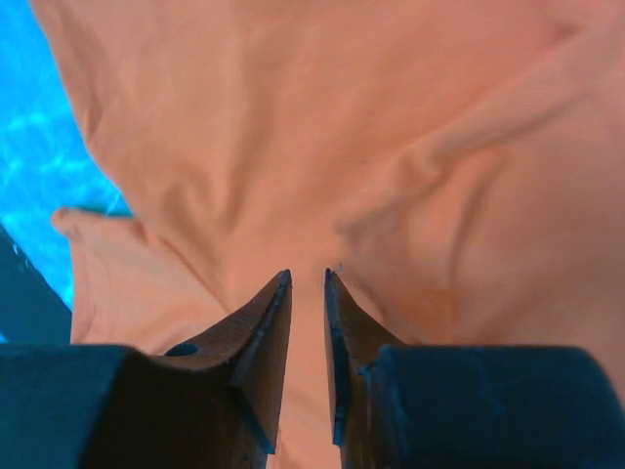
Let me know the depth of the spot at pixel (x=180, y=125).
1) 17.5cm
2) 34.7cm

1

What's the depth to the spot at pixel (x=493, y=126)?
1) 26.2cm
2) 12.6cm

2

Q: distance between the spot at pixel (x=354, y=85) and the spot at pixel (x=493, y=126)?
1) 3.3cm
2) 5.0cm

2

Less than 30cm from the camera: is that where the spot at pixel (x=354, y=85) is?
1) Yes
2) No

1

What depth does the camera see the spot at pixel (x=95, y=340) at?
1) 27.5cm
2) 12.8cm
3) 59.2cm

1

How far from the camera would you say the spot at pixel (x=337, y=182) is?
1) 15.7cm
2) 68.6cm
3) 143.5cm
4) 32.8cm

1

Estimate the camera's range to the spot at pixel (x=275, y=235).
1) 18.0cm
2) 9.4cm

1

